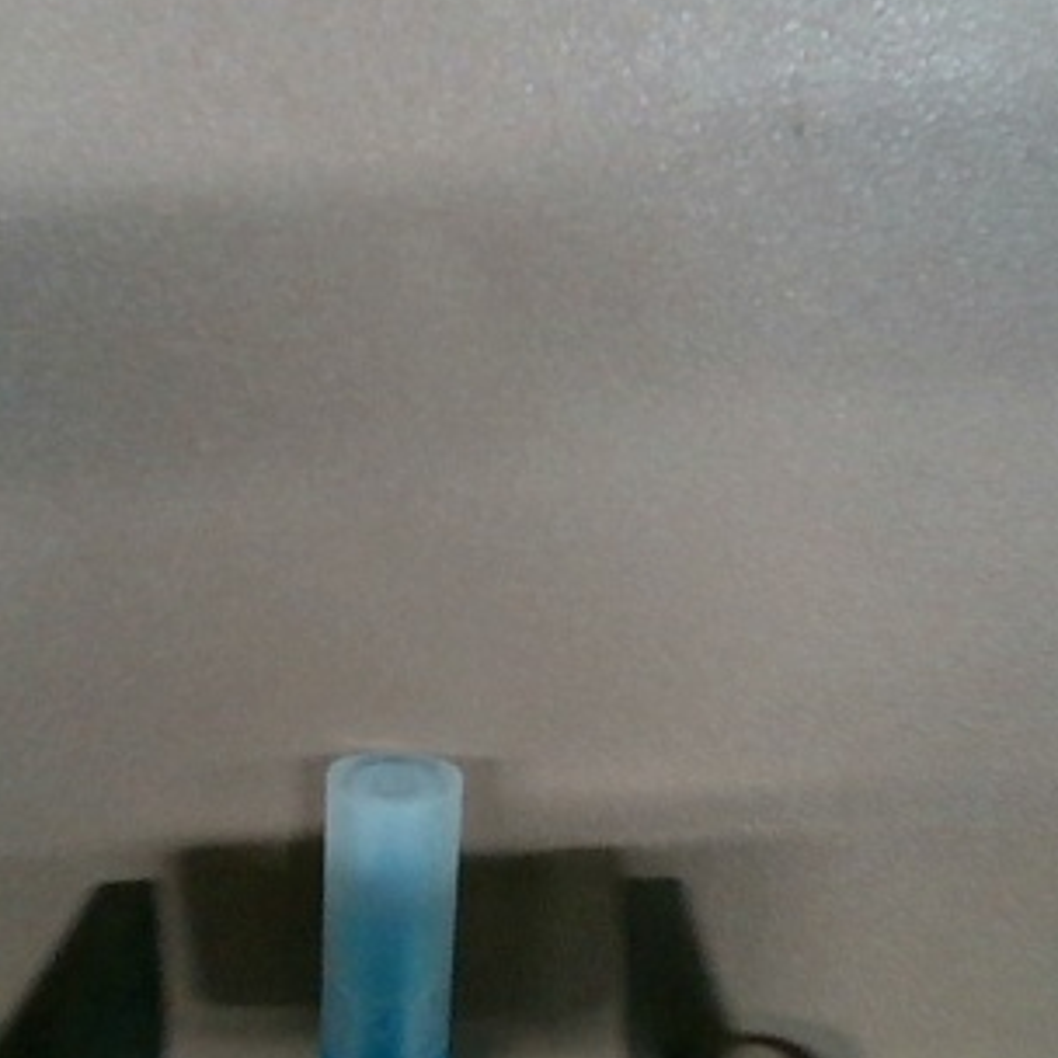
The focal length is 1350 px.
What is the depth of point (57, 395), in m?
0.143
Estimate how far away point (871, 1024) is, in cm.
16.0
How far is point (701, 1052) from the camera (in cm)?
11.8
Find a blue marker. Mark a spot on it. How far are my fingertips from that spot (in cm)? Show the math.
Where the fingertips would meet: pixel (389, 941), depth ≈ 16.4 cm
Blue marker: pixel (395, 809), depth ≈ 14.5 cm
Forward = object depth − fingertip depth = 14.5 − 16.4 = -1.9 cm
Right of the fingertips ≈ 0.2 cm
Down from the fingertips ≈ -2.1 cm
Distance = √(forward² + right² + down²) = √((-1.9)² + 0.2² + (-2.1)²) = 2.8 cm
